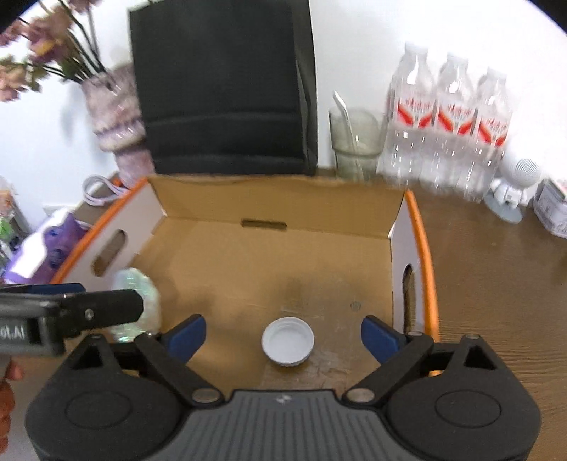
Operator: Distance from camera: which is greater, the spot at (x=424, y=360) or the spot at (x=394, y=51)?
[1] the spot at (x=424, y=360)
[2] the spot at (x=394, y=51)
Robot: 2
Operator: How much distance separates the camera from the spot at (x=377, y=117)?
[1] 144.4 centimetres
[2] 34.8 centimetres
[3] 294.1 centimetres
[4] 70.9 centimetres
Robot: 2
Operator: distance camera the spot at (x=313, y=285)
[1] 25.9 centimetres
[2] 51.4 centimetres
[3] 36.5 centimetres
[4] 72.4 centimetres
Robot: 1
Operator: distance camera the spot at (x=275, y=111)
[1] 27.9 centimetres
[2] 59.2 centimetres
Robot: 1
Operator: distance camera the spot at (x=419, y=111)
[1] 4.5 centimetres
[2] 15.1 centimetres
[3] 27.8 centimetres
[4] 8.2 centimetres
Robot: 3
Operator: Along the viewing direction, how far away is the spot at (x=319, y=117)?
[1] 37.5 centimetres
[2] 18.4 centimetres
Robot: 1
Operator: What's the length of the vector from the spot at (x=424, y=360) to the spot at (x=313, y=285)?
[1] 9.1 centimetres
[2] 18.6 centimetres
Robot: 2
